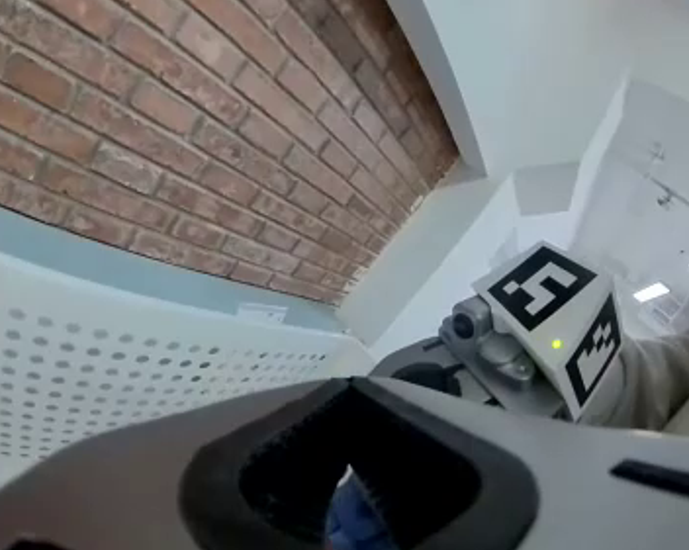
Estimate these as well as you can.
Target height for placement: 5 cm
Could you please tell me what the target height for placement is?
The target height for placement is 5 cm.
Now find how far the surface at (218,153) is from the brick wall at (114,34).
26.2 cm
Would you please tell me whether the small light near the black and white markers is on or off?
The small light appears to be on, glowing yellow-green.
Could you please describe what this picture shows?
A tilted indoor view from a gripper shows an exposed brick surface, a white panel full of round holes, and a second device carrying a cube with black and white markers.
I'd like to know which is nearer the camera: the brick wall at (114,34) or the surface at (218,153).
the brick wall at (114,34)
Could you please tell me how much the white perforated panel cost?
Can't tell from the photo.
